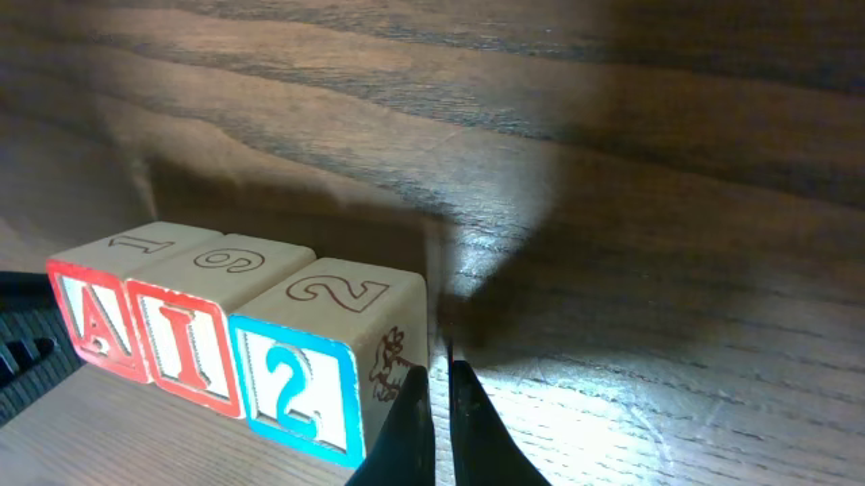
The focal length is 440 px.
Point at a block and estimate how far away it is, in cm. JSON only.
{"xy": [329, 335], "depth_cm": 7.7}
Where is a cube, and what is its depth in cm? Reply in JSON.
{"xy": [88, 270], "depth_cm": 10.0}
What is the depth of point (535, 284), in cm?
8.9
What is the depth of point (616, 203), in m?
0.077
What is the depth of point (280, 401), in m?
0.087
